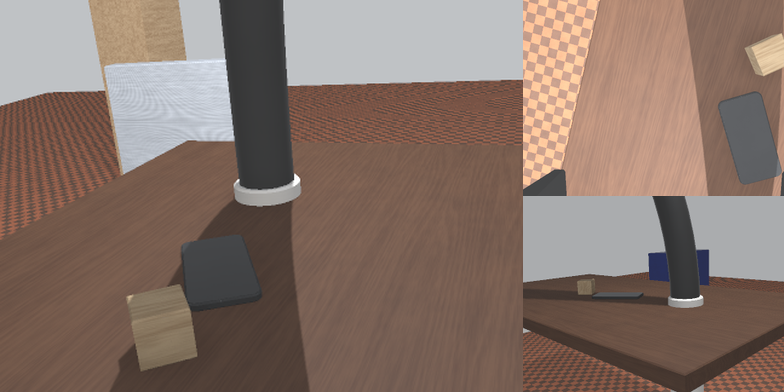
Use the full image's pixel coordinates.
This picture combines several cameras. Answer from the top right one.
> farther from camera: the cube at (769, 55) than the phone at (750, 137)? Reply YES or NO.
NO
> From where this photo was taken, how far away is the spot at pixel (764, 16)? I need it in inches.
It's 15.0 inches away.
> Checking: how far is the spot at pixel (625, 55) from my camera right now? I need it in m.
The depth is 0.414 metres.
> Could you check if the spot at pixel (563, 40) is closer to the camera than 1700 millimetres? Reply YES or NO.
YES
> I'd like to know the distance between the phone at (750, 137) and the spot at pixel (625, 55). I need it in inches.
I get 9.3 inches.
